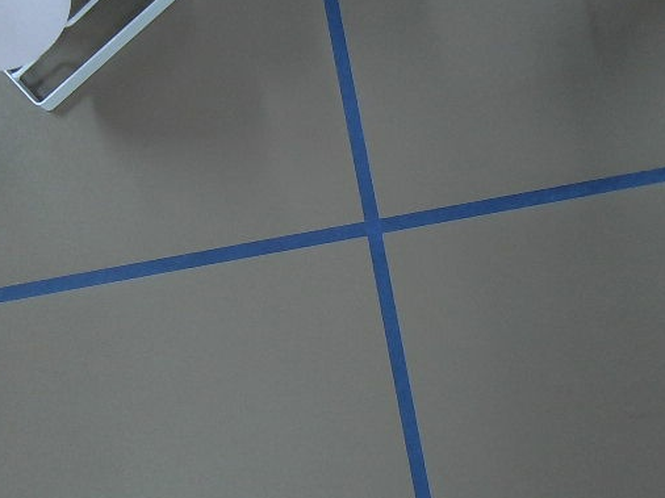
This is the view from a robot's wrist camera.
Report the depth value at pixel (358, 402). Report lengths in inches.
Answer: 15.8 in
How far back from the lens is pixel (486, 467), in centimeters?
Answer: 39.6 cm
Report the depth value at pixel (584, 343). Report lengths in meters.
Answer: 0.397 m
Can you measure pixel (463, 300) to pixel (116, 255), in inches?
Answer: 9.2 in
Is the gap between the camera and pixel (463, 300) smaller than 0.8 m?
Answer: yes
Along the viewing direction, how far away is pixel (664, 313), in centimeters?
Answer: 39.6 cm
